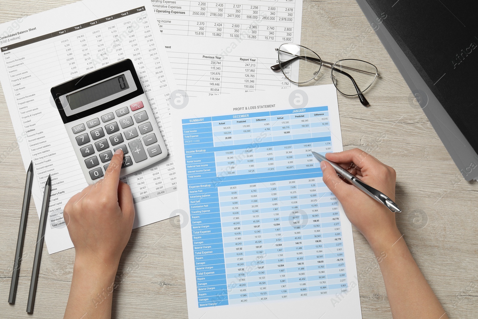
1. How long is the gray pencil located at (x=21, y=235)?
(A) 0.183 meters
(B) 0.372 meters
A
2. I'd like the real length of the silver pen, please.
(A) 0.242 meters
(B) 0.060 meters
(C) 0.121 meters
C
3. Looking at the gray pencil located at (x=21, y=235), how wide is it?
0.007 meters.
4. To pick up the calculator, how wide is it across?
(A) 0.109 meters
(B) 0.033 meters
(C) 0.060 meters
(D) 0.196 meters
A
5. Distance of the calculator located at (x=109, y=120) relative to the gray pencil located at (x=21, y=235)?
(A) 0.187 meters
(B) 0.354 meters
A
